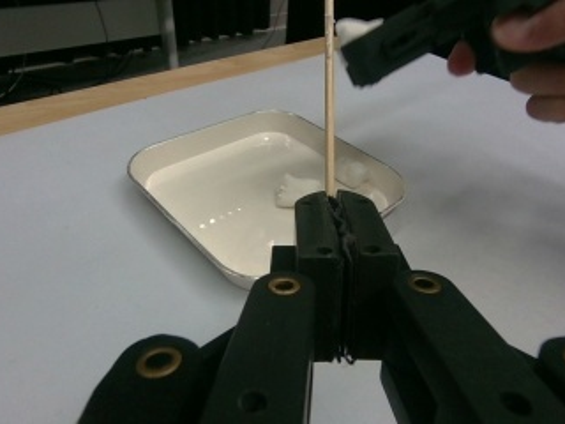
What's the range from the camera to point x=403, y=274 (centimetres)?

The camera is 7.6 centimetres from point x=403, y=274.

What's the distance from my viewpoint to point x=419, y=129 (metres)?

Roughly 0.366 metres from the viewpoint.

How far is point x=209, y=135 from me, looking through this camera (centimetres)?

About 30.3 centimetres.

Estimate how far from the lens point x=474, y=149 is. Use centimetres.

That's 34.6 centimetres.

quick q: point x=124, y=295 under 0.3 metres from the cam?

Yes.

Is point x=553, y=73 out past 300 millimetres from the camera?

No.

